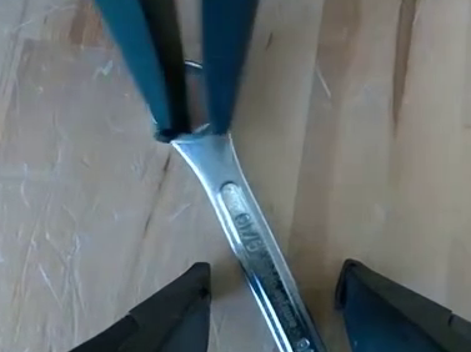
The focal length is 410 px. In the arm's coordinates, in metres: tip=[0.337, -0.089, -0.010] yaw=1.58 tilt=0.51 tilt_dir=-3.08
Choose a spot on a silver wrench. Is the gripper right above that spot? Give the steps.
Silver wrench: pixel (261, 265)
Going straight down, the gripper lands at: (282, 282)
Offset right in the image ≈ -0.006 m
Offset up in the image ≈ 0.004 m
Image right, in the arm's axes = (cos(yaw), sin(yaw)) = (cos(1.58), sin(1.58)) = (-0.009, 1.000)
Image up, in the arm's axes = (-sin(yaw), cos(yaw)) = (-1.000, -0.009)
Move = offset right × image right + offset up × image up = -0.006 × (-0.009, 1.000) + 0.004 × (-1.000, -0.009) = (-0.004, -0.006) m
Goal = tip + move = (0.337, -0.089) + (-0.004, -0.006) = (0.333, -0.095) m
Distance to move = √((-0.004)² + (-0.006)²) = 0.007 m
Lined up (within 0.02 m)? 0.007 < 0.02, so yes
